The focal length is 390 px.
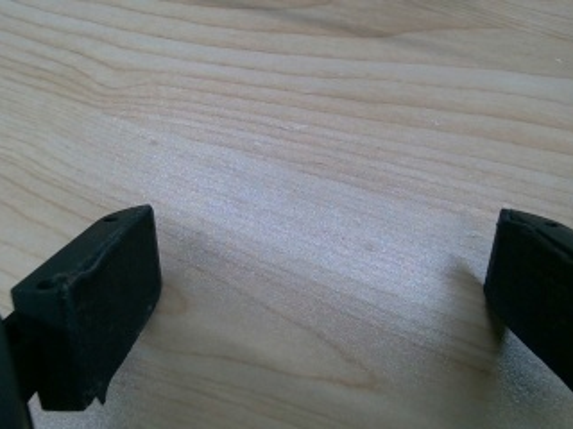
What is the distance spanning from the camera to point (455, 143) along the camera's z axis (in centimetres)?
12.0

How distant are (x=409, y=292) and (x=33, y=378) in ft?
0.27

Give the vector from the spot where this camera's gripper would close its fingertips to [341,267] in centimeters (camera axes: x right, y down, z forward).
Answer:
(0.5, 0.7, -1.0)

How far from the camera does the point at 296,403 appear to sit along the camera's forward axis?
88mm

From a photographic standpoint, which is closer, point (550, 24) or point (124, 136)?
point (124, 136)

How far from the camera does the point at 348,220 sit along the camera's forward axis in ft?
0.35

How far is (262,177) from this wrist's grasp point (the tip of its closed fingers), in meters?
0.02

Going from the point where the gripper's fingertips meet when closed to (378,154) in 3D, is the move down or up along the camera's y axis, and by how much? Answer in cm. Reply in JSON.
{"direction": "up", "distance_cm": 2.5}

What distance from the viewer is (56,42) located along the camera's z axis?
14.1cm

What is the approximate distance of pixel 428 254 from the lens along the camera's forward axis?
10.4cm

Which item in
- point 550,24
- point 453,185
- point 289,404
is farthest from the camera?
point 550,24

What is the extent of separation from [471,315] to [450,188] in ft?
0.12

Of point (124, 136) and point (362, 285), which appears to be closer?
point (362, 285)

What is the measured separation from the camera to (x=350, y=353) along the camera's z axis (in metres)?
0.09

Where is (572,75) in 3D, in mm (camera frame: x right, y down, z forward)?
(98, -48, 132)

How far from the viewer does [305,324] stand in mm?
96

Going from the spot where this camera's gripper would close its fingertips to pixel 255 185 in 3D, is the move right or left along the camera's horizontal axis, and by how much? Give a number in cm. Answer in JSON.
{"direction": "left", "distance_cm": 1.9}

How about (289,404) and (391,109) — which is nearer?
(289,404)

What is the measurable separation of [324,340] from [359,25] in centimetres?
11.4

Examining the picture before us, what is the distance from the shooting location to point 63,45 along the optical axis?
140mm

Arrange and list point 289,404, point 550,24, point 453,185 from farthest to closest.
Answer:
point 550,24, point 453,185, point 289,404

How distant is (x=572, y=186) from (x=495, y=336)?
54 millimetres

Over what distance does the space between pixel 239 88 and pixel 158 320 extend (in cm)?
7.8

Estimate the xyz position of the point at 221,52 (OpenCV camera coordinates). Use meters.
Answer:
(-0.023, -0.057, 0.138)

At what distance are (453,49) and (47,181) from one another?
142 mm

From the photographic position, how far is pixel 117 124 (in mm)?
124

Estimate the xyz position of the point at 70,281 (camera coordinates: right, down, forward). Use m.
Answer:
(-0.033, 0.010, 0.059)
